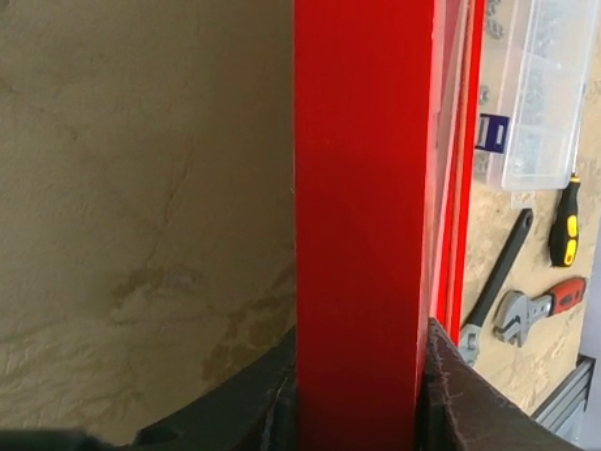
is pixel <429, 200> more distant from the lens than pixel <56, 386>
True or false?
false
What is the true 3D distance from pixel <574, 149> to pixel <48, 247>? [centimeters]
41.0
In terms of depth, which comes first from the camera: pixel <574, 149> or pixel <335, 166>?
pixel <335, 166>
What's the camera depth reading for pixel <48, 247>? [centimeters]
23.5
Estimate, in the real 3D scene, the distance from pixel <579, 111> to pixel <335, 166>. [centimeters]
44.5
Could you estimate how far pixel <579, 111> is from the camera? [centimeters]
45.2
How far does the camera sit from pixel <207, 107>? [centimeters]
26.8
